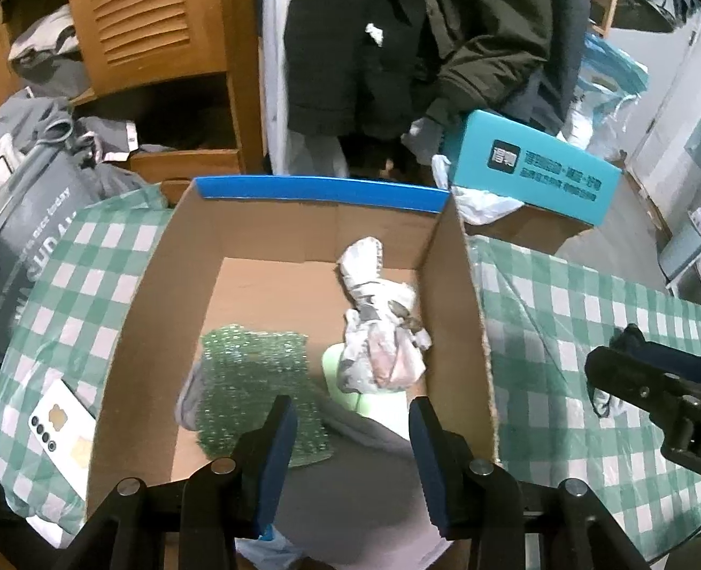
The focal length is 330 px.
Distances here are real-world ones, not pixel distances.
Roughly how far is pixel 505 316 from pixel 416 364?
0.414ft

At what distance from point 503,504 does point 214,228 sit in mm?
324

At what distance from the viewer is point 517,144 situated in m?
0.453

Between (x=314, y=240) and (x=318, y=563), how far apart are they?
0.288 meters

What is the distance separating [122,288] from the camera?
1.056 ft

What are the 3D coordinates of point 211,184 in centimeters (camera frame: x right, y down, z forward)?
(-12.1, -9.0, 26.2)

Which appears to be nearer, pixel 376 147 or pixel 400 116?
pixel 400 116

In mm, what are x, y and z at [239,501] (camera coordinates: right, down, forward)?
(-26, 50, 62)

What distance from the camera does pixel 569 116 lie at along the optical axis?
0.447m

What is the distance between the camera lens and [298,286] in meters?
0.328

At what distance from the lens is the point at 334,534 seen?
6.07 inches

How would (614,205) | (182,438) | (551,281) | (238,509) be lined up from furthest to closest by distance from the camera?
(614,205) → (551,281) → (182,438) → (238,509)

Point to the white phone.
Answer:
(61,435)

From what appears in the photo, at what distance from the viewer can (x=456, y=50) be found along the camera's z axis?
17.65 inches

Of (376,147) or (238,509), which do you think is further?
(376,147)

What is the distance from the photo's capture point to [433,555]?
141mm

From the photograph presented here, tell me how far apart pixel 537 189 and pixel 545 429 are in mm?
416

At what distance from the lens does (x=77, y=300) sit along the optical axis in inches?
12.01
